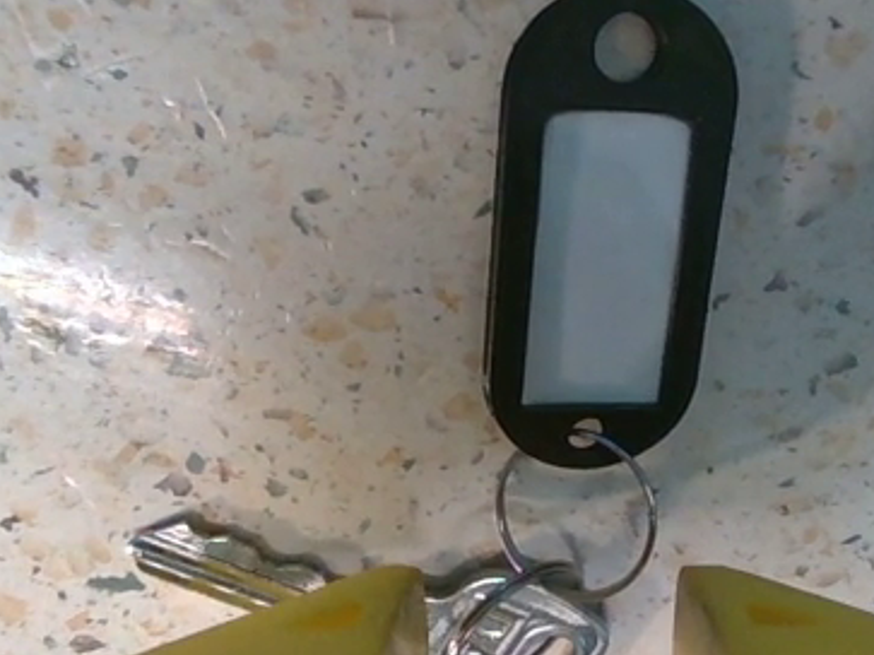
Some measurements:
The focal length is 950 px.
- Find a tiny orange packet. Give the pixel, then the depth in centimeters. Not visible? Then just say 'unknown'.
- unknown
- If I'm the end effector, what's the offset to the black oval tag seen at x=612, y=244 from my fingertips? Not visible? Then just say 'unknown'.
- 0.6 cm right / 3.3 cm up / 1.7 cm forward
